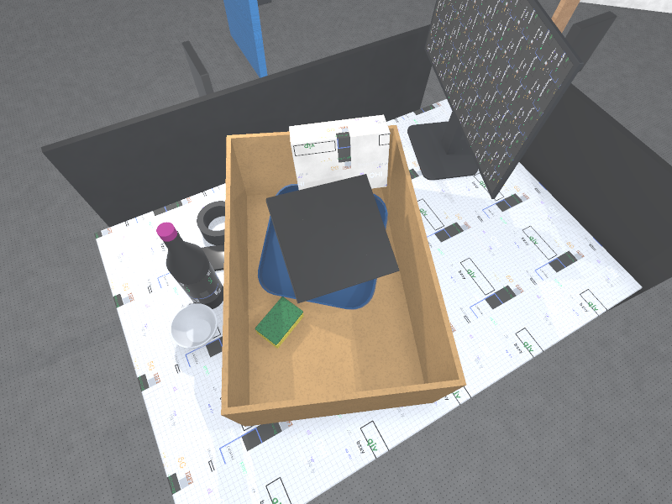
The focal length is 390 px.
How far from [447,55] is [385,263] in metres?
0.646

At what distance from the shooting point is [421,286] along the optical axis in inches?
31.84

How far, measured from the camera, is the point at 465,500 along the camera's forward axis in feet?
5.042

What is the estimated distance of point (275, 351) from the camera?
2.859ft

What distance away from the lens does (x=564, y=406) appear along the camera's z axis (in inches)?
67.66

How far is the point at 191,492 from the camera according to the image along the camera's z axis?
0.740 m

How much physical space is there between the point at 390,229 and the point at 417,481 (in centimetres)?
113.5

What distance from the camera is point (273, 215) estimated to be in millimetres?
762

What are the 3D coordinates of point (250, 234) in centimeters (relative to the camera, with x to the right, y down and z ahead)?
(-22.4, -4.5, 101.5)

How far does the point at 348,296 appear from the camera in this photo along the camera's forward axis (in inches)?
34.44

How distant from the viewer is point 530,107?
2.430ft

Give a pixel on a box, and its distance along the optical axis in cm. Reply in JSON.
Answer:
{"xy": [341, 151], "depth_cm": 83.5}

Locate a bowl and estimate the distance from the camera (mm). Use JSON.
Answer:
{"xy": [193, 326], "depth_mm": 892}

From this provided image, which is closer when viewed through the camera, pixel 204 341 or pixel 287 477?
pixel 287 477

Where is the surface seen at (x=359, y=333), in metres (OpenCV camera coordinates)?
(0.054, 0.189, 0.898)

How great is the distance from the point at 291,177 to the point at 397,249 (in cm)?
33.9

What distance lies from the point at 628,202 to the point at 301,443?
36.79 inches

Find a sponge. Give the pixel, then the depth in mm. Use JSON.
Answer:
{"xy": [279, 322], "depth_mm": 870}

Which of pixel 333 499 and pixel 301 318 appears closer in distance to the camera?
pixel 301 318
